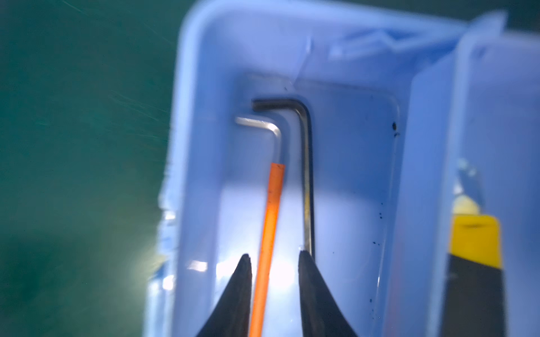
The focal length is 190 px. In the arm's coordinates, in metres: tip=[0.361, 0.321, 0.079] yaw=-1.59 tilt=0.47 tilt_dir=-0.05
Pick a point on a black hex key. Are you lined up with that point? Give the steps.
Black hex key: at (307, 175)
Going straight down, the gripper lands at: (266, 228)
Error right in the image ≈ 0.032 m
Error up in the image ≈ 0.039 m
Image right, in the arm's axes = (cos(yaw), sin(yaw)) = (cos(-1.59), sin(-1.59)) = (-0.019, -1.000)
Image up, in the arm's axes = (-sin(yaw), cos(yaw)) = (1.000, -0.019)
Move = error right × image right + error up × image up = 0.032 × (-0.019, -1.000) + 0.039 × (1.000, -0.019) = (0.038, -0.033) m
New position = tip + move = (0.361, 0.321) + (0.038, -0.033) = (0.399, 0.288) m
Length of the move = √(0.038² + (-0.033)²) = 0.050 m
Lined up (within 0.02 m)? 0.050 ≥ 0.02, so no
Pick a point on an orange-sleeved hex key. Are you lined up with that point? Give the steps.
Orange-sleeved hex key: at (273, 198)
Going straight down, the gripper lands at: (266, 228)
Error right in the image ≈ 0.005 m
Error up in the image ≈ 0.022 m
Image right, in the arm's axes = (cos(yaw), sin(yaw)) = (cos(-1.59), sin(-1.59)) = (-0.019, -1.000)
Image up, in the arm's axes = (-sin(yaw), cos(yaw)) = (1.000, -0.019)
Move = error right × image right + error up × image up = 0.005 × (-0.019, -1.000) + 0.022 × (1.000, -0.019) = (0.022, -0.005) m
New position = tip + move = (0.361, 0.321) + (0.022, -0.005) = (0.383, 0.316) m
Length of the move = √(0.022² + (-0.005)²) = 0.023 m
Lined up (within 0.02 m)? 0.023 ≥ 0.02, so no
